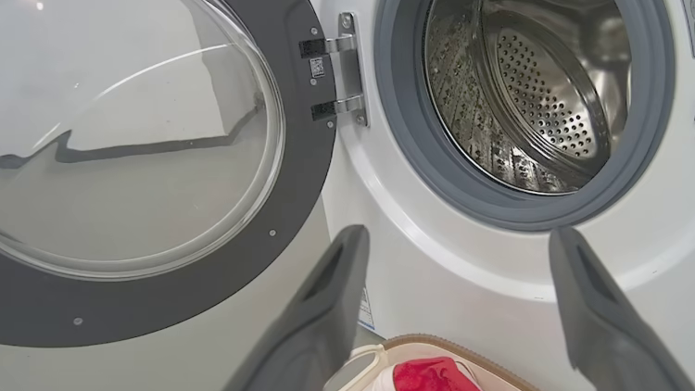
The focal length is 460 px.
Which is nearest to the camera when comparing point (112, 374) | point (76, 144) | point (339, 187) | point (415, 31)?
point (76, 144)

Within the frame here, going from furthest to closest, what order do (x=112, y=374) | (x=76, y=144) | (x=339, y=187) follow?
(x=112, y=374), (x=339, y=187), (x=76, y=144)

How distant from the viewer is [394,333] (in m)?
0.712

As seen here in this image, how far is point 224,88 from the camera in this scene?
1.537 ft

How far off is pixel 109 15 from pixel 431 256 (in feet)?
1.344

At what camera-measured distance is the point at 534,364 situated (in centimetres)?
51.5

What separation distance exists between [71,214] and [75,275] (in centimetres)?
5.8

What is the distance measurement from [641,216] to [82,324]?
523 millimetres

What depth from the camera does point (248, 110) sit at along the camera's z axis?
491mm

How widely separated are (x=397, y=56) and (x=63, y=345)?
431mm

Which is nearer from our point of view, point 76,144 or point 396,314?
point 76,144

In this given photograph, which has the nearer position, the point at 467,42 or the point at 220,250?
the point at 220,250

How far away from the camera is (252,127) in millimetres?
499

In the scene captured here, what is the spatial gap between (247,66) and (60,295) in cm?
26.5

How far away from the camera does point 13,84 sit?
0.394 meters

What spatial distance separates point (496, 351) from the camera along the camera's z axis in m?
0.556

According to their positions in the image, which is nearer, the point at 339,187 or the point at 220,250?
the point at 220,250

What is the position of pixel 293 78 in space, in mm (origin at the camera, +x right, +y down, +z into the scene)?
(-58, -127, 508)

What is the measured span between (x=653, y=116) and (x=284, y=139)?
36.9 centimetres

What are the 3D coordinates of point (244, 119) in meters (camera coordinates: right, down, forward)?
(-0.103, -0.077, 0.491)

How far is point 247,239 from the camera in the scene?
0.540 metres

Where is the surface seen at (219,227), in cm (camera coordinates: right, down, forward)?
(-13.1, 3.3, 51.9)

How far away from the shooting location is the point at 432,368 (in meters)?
0.521
